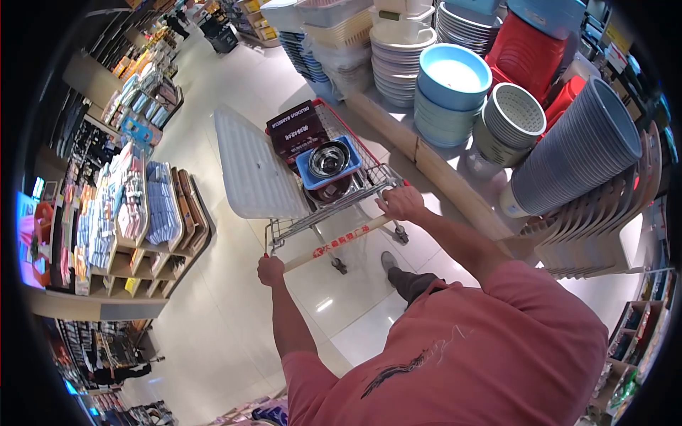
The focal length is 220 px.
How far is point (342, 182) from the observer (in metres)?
1.113

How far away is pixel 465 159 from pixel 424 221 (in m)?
0.830

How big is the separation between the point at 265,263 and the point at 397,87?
3.837ft

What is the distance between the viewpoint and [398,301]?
1303 mm

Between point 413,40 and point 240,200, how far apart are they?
0.992 m

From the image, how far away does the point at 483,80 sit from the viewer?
699mm

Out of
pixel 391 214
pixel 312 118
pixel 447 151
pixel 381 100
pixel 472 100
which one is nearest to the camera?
pixel 391 214

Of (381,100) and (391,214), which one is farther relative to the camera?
(381,100)

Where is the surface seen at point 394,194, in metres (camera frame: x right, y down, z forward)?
(0.112, -0.062, 0.566)

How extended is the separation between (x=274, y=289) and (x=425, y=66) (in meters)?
1.009

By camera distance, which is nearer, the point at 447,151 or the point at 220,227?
the point at 447,151

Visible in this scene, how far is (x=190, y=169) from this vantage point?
7.392ft

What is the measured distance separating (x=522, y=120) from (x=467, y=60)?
36.4cm

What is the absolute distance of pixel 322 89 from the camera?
5.336ft

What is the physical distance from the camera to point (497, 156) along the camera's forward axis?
0.749 metres

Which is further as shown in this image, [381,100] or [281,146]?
[381,100]

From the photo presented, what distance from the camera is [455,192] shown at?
1285mm

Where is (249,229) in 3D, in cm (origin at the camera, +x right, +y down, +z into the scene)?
(-90.0, 9.9, 177.0)

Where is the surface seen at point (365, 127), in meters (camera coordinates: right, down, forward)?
(0.112, -0.753, 1.702)

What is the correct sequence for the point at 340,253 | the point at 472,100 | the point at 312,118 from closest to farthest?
the point at 472,100
the point at 312,118
the point at 340,253

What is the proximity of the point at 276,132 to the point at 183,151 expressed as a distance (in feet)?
8.071

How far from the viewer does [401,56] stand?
83.3 cm

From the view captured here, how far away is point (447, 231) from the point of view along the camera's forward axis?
42.6 centimetres
